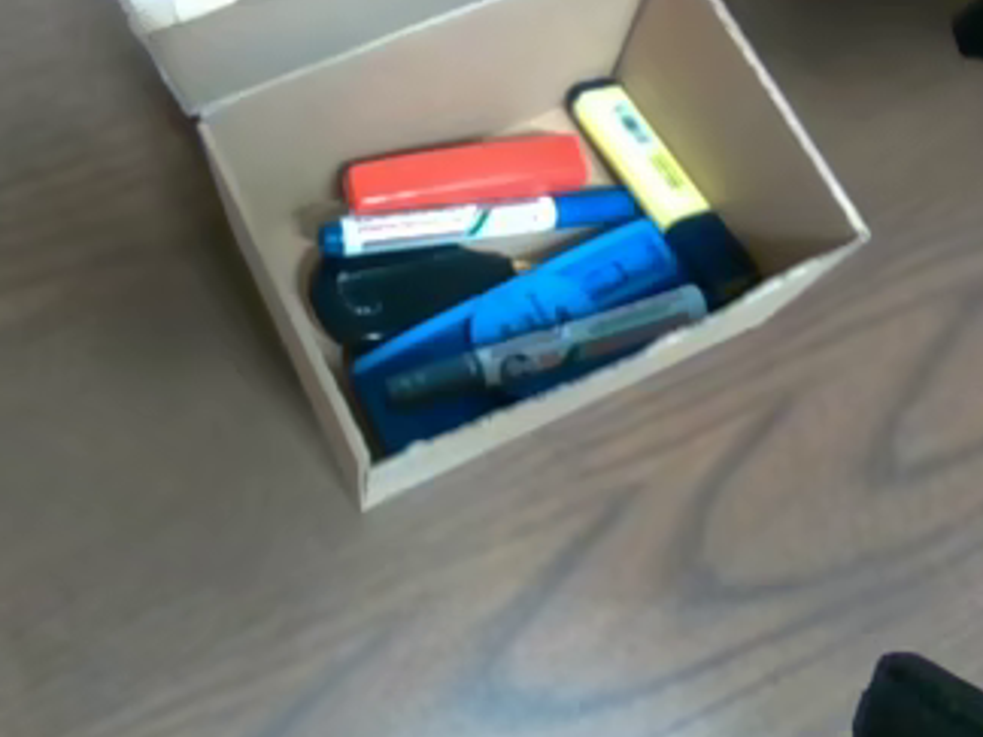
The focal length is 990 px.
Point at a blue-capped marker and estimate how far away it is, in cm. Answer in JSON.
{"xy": [395, 232], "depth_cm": 39.7}
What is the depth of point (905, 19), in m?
0.47
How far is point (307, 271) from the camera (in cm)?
42.7
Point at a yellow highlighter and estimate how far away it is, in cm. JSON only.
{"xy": [611, 122], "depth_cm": 42.6}
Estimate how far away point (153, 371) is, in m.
0.41
